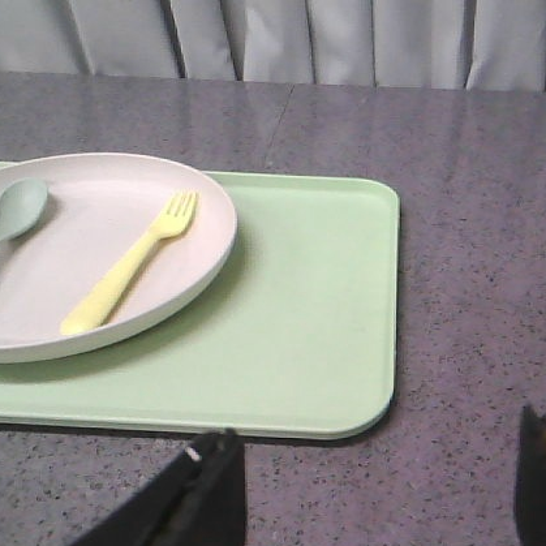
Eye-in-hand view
Q: If a marble started at the pale green spoon located at (20, 207) and rolled straight toward the right edge of the photo, would it cross the photo's centre line?
A: Yes.
Q: In a 180-degree rotated copy of this photo, is the gripper to the right of the pale green spoon located at (20, 207)?
A: No.
Q: If the robot was trying to centre the yellow fork located at (91, 312), did its aim overshoot to the left?
A: No.
